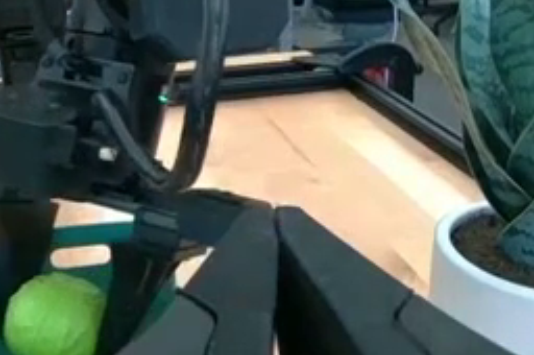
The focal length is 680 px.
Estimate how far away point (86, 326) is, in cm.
31.5
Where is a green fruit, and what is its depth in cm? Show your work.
Pixel: (55, 314)
Edges: (6, 312), (96, 331)
Size in the image = √((96 - 6)² + (331 - 312)²) = 92 px
Real size ≈ 4.4 cm
Depth = focal length · real size / size in the image = 680 · 4.4 / 92 = 32.5 cm
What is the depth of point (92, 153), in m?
0.283
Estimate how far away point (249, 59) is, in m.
0.877
